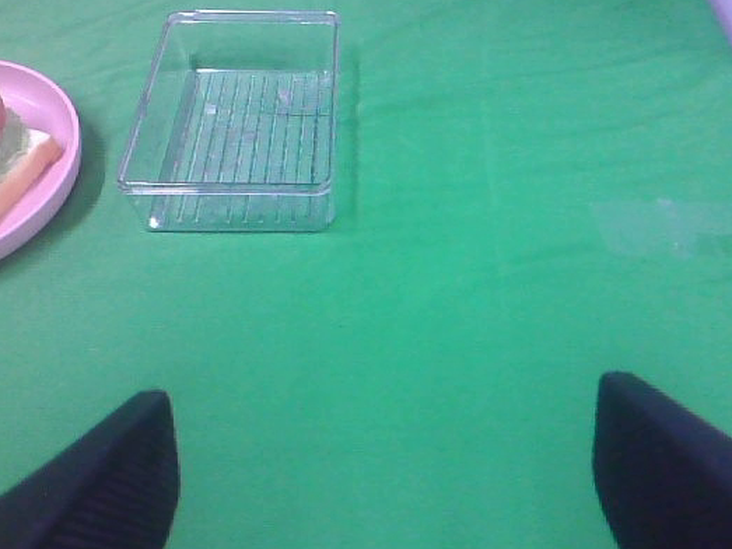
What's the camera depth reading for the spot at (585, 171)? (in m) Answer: 0.496 metres
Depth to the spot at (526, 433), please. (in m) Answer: 0.377 metres
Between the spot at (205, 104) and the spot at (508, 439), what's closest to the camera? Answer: the spot at (508, 439)
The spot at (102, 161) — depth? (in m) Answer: 0.496 metres
